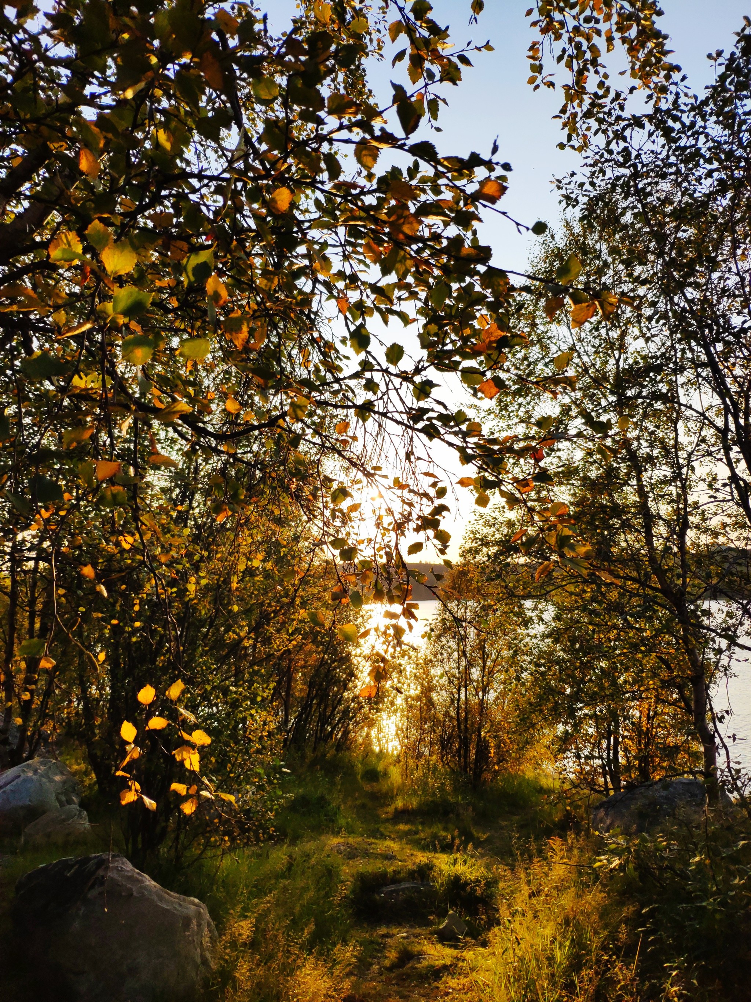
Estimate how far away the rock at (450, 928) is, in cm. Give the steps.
Edge pixels: (457, 914), (440, 940)
Real size ≈ 31.1 cm
Size in pixels = √((457 - 440)² + (940 - 914)²) = 31 px
Focal length ≈ 580 px
Distance from the camera = focal length × real size / size in pixels = 580 × 31.1 / 31 = 581.9 cm
